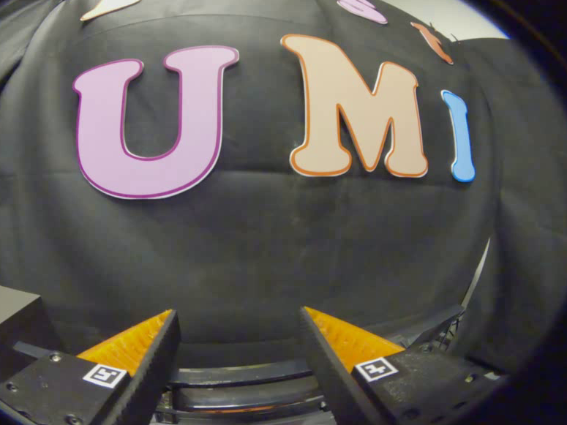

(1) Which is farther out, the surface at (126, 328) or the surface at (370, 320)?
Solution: the surface at (370, 320)
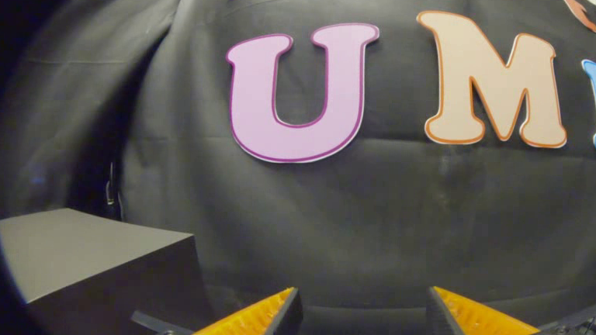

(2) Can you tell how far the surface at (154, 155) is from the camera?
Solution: 54.0 cm
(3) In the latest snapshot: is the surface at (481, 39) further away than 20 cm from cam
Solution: yep
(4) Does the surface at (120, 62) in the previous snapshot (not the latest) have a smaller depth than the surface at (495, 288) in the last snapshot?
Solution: yep
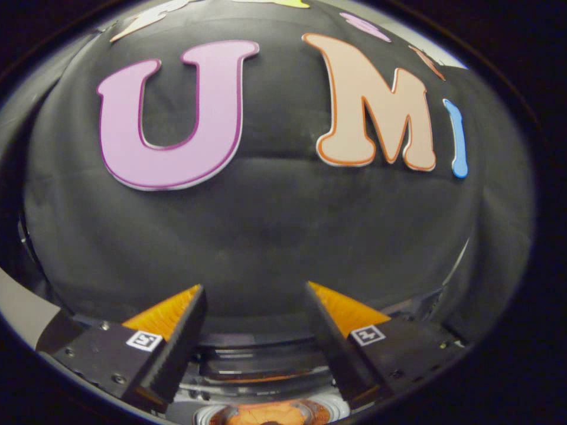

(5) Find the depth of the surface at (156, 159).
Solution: 24.0 cm
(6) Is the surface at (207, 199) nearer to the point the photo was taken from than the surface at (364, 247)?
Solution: yep
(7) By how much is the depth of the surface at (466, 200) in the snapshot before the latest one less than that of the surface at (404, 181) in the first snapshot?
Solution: 9.3 cm
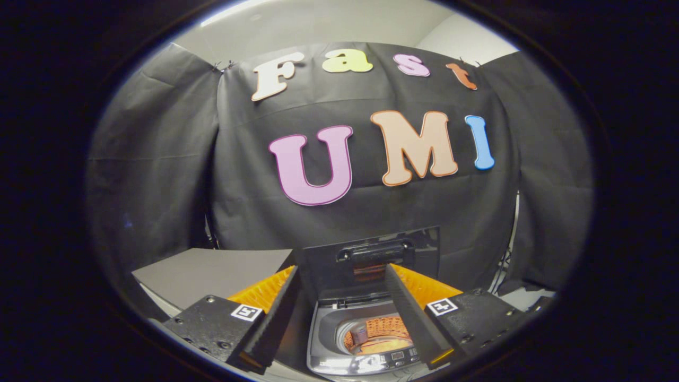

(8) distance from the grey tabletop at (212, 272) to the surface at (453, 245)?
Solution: 82.7 cm
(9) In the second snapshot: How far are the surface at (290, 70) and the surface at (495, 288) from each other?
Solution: 62.8 cm
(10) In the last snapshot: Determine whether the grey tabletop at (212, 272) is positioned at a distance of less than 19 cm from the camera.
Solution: nope
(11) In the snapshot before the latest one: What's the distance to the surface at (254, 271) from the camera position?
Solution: 32.7 cm
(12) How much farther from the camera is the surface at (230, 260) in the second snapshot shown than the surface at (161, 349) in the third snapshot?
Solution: 42.8 cm
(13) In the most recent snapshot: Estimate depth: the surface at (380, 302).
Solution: 39.4 cm
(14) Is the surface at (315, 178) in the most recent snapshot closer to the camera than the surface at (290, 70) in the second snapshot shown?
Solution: nope
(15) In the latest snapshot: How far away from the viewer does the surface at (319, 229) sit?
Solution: 62.0 cm
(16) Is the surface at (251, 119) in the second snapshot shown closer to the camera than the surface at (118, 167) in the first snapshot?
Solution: nope
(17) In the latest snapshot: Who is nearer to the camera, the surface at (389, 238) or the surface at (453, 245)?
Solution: the surface at (389, 238)
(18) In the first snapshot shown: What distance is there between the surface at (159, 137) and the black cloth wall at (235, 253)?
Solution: 24.7 cm
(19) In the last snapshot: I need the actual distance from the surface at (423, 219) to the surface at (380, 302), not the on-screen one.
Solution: 37.5 cm
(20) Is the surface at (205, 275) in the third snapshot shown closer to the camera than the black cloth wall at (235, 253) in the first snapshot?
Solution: yep
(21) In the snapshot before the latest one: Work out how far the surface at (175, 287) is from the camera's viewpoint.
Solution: 31.0 cm
